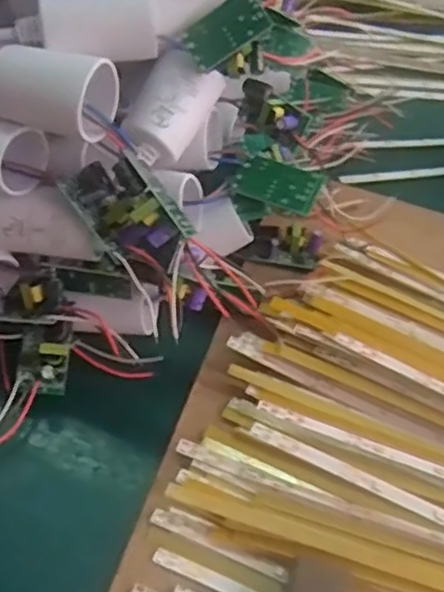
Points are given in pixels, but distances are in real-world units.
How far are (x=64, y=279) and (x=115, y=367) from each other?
0.052 metres

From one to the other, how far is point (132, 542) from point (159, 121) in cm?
16.7

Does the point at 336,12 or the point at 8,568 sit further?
the point at 336,12

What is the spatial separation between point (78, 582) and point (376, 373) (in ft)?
0.485

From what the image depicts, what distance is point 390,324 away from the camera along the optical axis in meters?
0.320

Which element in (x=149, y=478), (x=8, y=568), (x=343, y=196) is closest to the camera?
(x=8, y=568)

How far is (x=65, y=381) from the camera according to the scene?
0.304 meters

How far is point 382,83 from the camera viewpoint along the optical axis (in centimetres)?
47.6

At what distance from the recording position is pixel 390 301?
332 millimetres

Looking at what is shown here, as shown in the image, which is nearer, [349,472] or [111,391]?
[349,472]

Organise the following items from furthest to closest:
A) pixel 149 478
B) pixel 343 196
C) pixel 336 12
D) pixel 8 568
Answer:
pixel 336 12, pixel 343 196, pixel 149 478, pixel 8 568

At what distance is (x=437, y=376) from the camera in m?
0.306

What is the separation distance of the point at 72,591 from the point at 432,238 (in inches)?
10.26

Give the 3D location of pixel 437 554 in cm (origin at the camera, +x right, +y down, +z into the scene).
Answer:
(8.1, 9.7, 26.9)

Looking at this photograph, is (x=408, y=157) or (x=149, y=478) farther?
(x=408, y=157)

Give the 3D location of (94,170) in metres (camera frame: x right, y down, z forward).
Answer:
(-0.050, -0.049, 0.273)

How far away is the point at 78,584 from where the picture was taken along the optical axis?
26.6cm

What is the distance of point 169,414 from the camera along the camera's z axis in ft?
1.024

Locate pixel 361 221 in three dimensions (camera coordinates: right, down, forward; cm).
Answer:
(7.8, -4.2, 39.6)

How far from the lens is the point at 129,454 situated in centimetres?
30.0

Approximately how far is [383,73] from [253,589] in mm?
357

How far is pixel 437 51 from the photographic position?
51.2 cm

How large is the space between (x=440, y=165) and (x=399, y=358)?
174 mm
